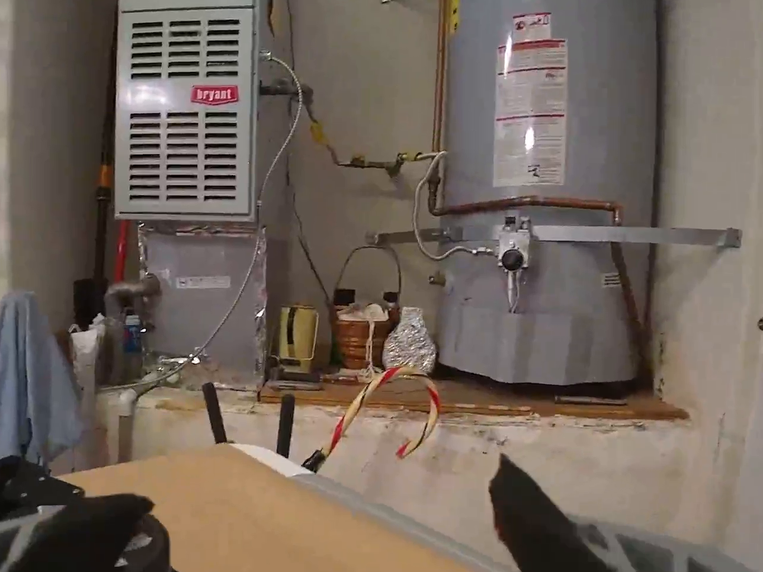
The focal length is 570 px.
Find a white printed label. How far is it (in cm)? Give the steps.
Pixel: (531, 67)
Endpoints: (528, 184), (532, 40)
Size in pixels = √((532 - 528)² + (184 - 40)²) = 144 px
Real size ≈ 38.4 cm
Distance = focal length × real size / size in pixels = 570 × 38.4 / 144 = 152.0 cm
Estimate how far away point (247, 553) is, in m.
0.385
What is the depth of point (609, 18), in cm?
140.1
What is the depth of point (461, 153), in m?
1.617
